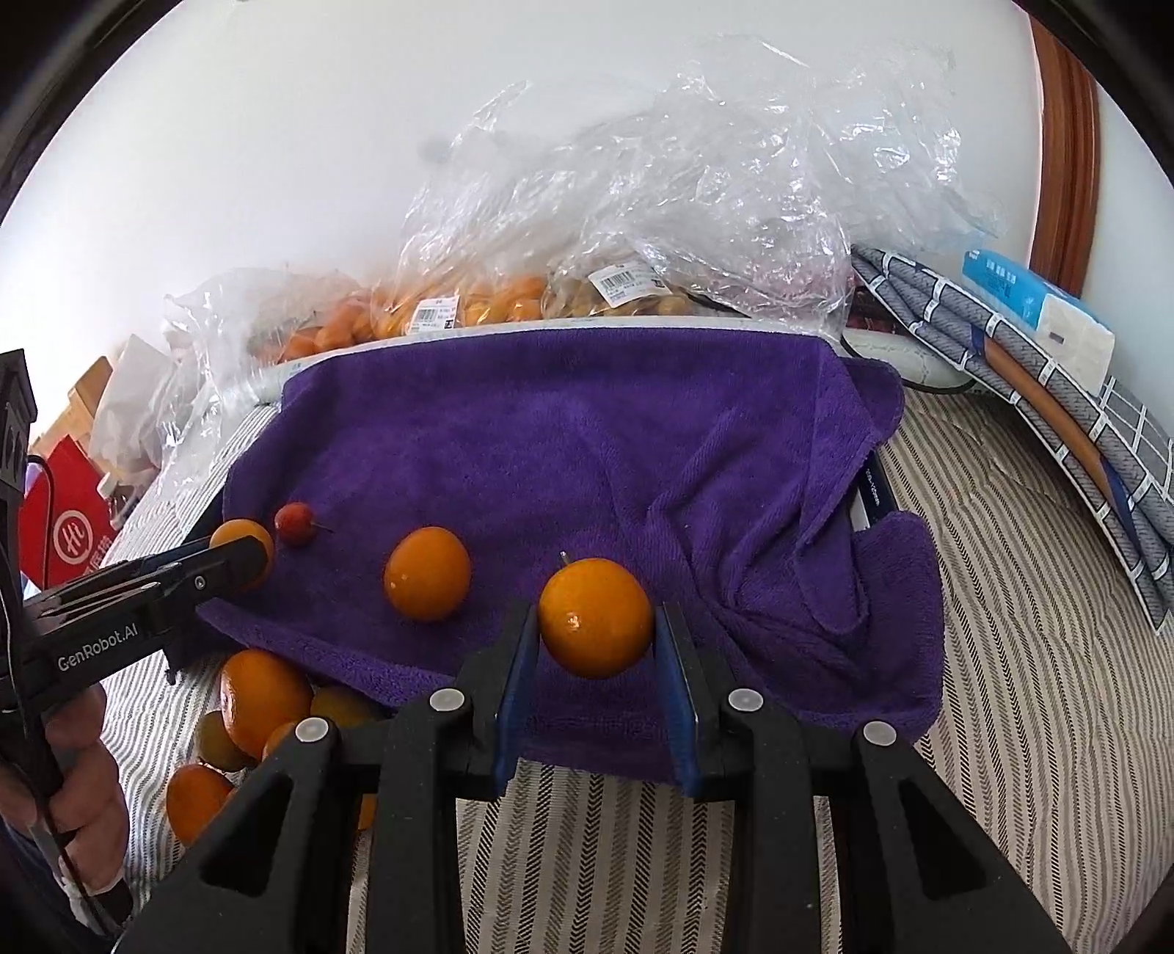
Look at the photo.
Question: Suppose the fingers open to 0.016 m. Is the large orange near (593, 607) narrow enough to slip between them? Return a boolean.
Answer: false

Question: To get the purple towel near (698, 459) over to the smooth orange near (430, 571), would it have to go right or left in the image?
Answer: left

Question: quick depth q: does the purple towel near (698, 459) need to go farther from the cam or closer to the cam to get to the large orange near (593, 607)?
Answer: closer

